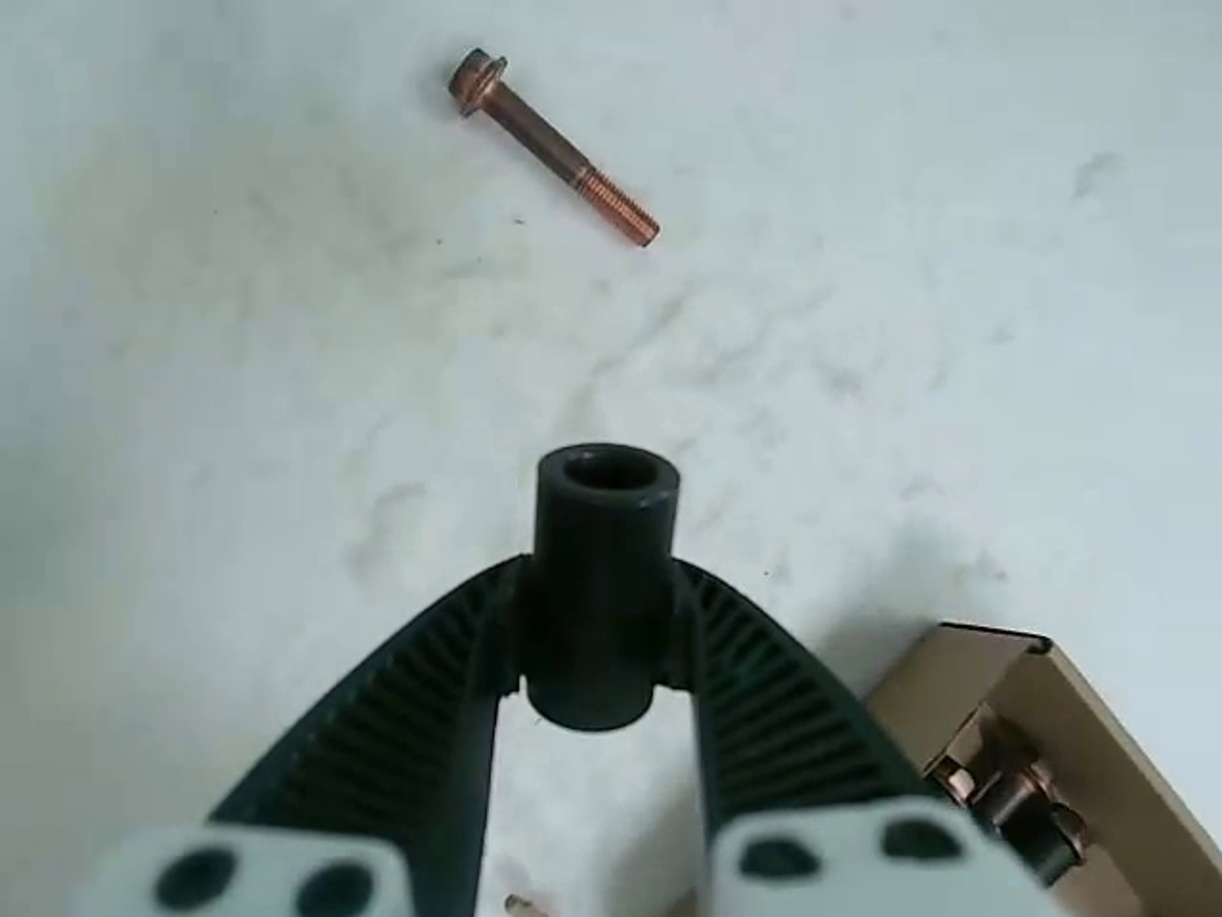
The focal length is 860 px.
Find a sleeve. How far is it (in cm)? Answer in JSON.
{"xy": [608, 501], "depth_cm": 11.7}
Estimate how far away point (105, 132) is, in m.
0.24
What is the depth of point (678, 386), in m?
0.27
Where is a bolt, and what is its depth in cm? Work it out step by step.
Position in the image: (550, 146)
Opposite edges: (461, 62), (624, 236)
Apparent size = √((624 − 461)² + (236 − 62)²) = 238 px
Physical size ≈ 6.9 cm
Distance = focal length × physical size ÷ apparent size = 860 × 6.9 ÷ 238 = 24.9 cm
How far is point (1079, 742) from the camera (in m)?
0.26
